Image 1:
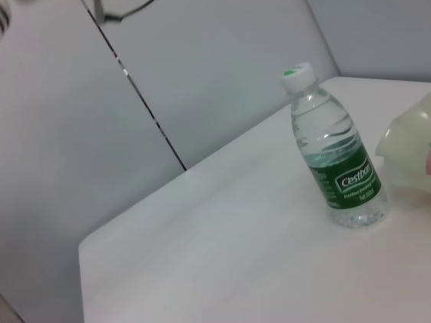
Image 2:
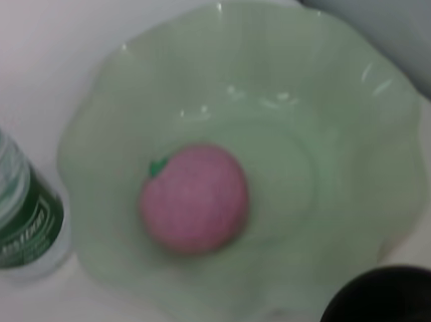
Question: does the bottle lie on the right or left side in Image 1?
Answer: right

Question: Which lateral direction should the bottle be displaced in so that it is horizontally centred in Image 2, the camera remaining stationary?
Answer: right

